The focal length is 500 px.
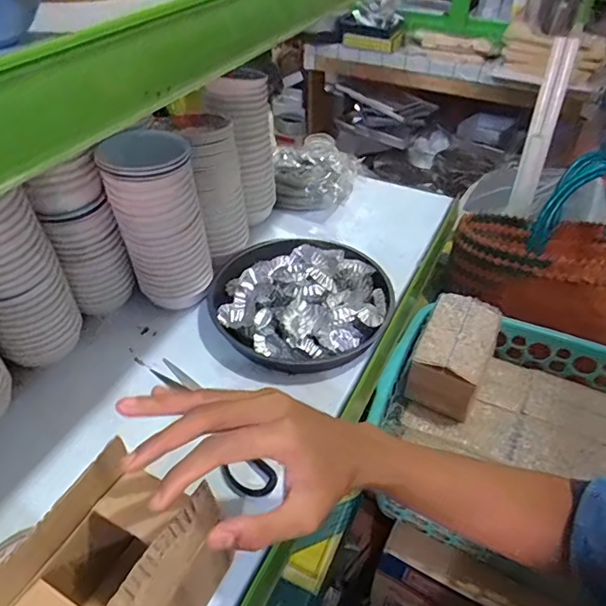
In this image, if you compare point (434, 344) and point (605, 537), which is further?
point (434, 344)

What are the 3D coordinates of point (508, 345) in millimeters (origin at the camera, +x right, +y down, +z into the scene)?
(305, 63, 735)

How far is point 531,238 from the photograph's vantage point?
901mm

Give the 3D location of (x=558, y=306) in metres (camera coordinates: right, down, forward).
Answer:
(0.375, 0.006, 0.732)

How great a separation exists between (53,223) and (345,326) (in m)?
0.317

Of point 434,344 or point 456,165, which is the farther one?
point 456,165

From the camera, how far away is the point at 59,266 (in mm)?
517

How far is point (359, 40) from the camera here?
2.097 m

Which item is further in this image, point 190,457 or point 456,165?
point 456,165

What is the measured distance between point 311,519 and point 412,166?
232.7 cm

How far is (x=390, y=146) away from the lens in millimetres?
2414

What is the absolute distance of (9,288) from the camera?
0.469 meters

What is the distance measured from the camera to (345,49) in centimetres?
213.6

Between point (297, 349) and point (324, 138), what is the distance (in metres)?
0.578

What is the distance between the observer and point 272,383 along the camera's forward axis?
0.534 m

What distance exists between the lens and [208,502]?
12.46 inches

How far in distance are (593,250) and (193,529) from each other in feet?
2.946

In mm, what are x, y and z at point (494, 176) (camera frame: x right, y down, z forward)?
(493, -325, 1281)

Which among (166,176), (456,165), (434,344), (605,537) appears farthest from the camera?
(456,165)

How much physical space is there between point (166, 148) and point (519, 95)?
1.962 meters

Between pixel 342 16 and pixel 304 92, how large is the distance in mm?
386

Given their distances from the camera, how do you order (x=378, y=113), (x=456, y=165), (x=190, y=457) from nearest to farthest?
(x=190, y=457) → (x=456, y=165) → (x=378, y=113)

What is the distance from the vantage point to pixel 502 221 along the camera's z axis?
34.51 inches
